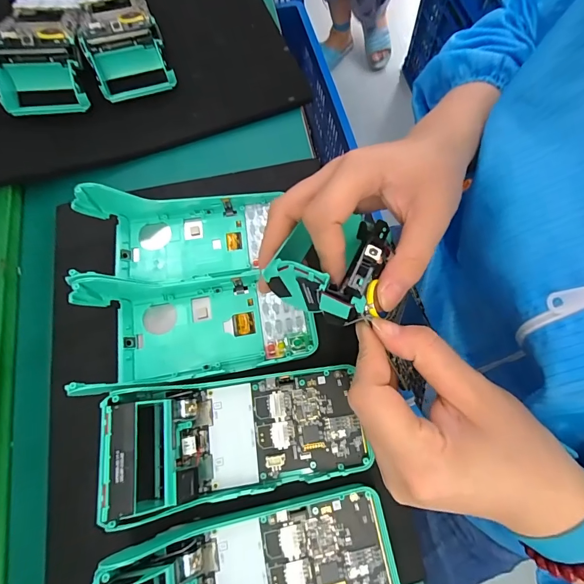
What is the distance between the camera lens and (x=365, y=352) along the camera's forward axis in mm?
196

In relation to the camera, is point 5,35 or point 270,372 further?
point 5,35

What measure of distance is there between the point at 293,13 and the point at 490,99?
0.856 m

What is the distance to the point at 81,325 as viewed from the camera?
0.310 meters

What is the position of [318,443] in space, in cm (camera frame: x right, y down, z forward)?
(2.0, 10.8, 27.4)

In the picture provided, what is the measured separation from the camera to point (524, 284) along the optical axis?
0.669 feet

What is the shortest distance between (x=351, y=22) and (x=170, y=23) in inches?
41.98

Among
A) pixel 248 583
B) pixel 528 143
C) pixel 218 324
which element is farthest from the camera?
pixel 218 324

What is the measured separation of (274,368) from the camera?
0.289m

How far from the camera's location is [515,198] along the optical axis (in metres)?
0.220

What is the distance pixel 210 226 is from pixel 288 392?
160 millimetres

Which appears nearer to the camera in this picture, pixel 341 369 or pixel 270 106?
pixel 341 369

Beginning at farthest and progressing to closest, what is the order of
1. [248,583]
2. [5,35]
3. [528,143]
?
[5,35]
[248,583]
[528,143]

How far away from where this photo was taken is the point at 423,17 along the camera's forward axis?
1.119 metres

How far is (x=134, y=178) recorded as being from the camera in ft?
1.276

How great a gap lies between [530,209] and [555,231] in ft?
0.071

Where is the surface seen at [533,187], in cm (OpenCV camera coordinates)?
(14.6, -6.3, 21.4)

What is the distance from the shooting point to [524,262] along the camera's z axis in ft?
0.680

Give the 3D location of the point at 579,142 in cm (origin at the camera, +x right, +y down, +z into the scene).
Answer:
(16.2, -8.4, 19.7)

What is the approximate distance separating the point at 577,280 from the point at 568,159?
75 millimetres

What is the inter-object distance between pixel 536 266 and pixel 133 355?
287 millimetres

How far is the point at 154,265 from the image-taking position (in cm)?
32.8
